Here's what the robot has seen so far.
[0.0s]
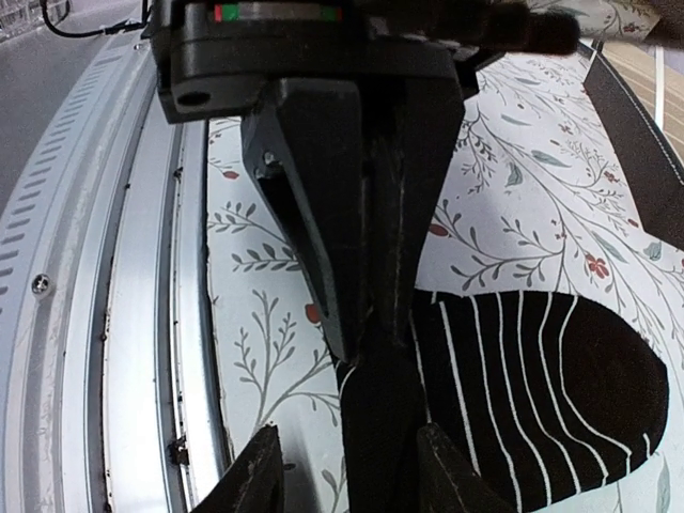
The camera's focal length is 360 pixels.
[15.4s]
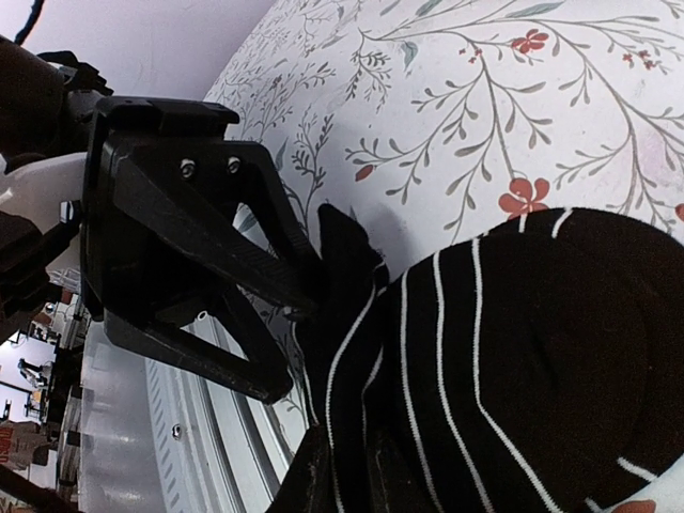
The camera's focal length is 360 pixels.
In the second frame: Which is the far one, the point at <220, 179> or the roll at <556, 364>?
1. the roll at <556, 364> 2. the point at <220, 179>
2

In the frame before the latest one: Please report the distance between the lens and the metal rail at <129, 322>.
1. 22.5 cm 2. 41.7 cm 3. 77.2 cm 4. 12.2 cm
4

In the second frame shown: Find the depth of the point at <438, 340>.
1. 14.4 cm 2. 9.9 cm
2

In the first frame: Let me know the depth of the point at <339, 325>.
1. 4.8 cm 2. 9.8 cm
2

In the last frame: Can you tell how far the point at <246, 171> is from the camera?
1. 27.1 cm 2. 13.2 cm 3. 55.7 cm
2

